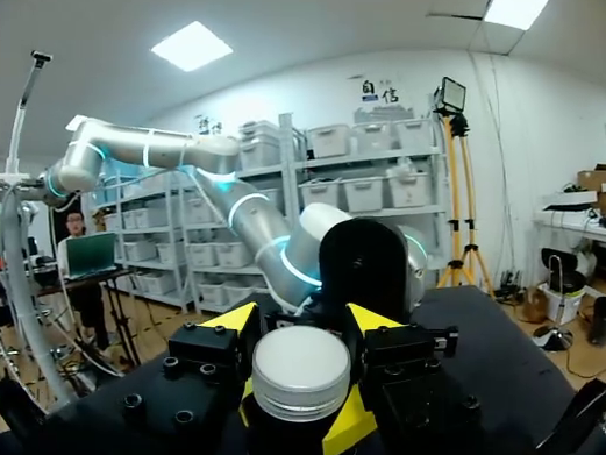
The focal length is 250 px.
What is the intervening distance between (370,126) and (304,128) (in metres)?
0.86

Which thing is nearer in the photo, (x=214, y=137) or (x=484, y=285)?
(x=214, y=137)

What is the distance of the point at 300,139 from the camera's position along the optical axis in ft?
7.17

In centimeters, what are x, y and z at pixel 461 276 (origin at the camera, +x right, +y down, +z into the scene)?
(129.2, 40.8, 168.1)

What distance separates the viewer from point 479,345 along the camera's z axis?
0.993 feet

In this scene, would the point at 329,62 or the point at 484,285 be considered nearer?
the point at 484,285

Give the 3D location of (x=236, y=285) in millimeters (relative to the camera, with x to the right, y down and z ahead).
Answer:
(-577, 508, 2046)

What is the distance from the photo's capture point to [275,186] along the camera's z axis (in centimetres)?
224.0

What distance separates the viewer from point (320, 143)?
1.73m

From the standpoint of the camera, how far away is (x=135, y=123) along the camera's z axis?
10.003 ft

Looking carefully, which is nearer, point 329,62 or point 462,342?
point 462,342

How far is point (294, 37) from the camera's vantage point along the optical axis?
1.80 meters

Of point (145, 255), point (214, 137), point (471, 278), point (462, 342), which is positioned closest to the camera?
point (462, 342)

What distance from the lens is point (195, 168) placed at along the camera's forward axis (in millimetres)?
561

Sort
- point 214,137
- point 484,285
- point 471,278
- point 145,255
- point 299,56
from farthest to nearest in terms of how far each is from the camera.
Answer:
point 145,255, point 299,56, point 484,285, point 471,278, point 214,137

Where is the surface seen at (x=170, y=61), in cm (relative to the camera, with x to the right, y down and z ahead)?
(-130.0, -160.8, 172.2)

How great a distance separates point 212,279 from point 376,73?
101.79 inches

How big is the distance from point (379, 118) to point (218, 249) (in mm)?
1901

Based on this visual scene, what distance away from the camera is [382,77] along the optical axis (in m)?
2.00

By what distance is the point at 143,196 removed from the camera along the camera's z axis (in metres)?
2.50

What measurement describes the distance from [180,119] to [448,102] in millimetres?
3148

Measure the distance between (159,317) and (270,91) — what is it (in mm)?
2696

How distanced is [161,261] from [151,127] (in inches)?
84.43
